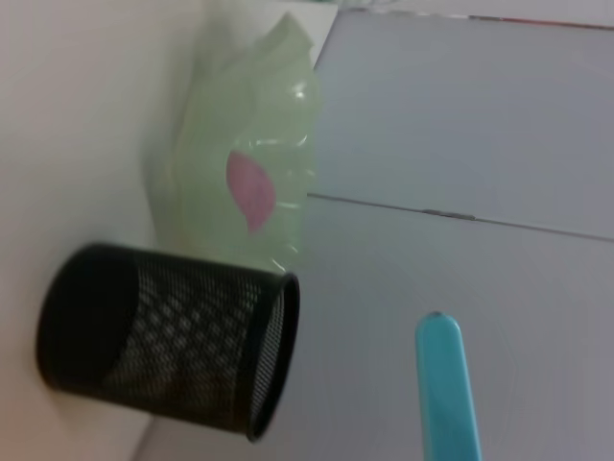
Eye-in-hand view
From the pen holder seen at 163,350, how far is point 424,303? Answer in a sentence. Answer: That's roughly 27.1 cm.
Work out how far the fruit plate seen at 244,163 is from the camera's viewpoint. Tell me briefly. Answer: Around 40.5 cm.
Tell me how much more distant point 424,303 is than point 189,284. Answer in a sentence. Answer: I'd say 21.4 cm.
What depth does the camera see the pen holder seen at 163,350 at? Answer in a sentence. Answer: The camera is 26.2 cm from the pen holder seen at 163,350.
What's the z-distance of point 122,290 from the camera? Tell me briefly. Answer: About 27.0 cm from the camera.
